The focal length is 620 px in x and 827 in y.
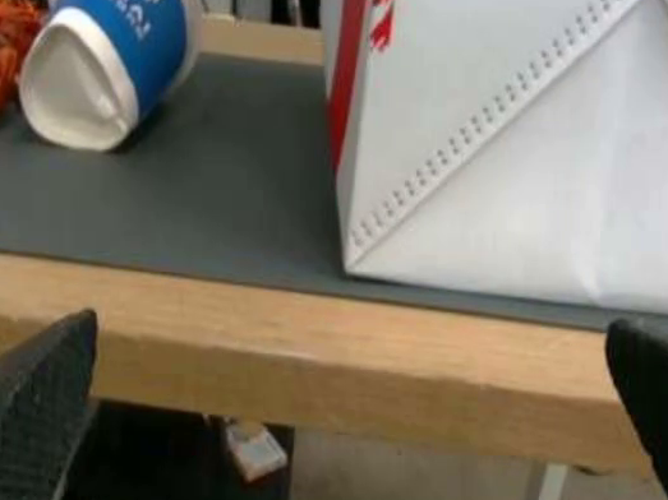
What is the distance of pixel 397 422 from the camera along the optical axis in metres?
0.203

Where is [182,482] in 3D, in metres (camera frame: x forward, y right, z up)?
(1.137, -0.289, -0.332)

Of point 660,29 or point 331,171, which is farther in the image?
point 331,171

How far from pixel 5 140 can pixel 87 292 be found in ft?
0.529

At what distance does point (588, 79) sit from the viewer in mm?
227

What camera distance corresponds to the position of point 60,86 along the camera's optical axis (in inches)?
12.78

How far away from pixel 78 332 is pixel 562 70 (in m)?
0.182

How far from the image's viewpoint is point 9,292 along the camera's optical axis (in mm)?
210

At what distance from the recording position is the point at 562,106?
228 mm

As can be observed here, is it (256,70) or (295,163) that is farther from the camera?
(256,70)

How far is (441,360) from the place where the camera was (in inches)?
8.05

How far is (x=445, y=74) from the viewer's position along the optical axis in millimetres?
221

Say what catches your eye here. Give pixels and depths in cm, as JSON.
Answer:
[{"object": "white takeout bag", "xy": [600, 74], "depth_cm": 22.7}, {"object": "tipped blue-and-white paper cup", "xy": [110, 28], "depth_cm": 32.6}]

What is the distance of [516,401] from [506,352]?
0.058 ft

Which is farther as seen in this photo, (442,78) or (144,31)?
(144,31)

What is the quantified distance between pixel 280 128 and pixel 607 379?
261 millimetres

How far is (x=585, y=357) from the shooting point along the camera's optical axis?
0.217 m

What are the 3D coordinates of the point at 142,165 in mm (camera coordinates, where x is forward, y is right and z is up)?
(326, -102, 34)
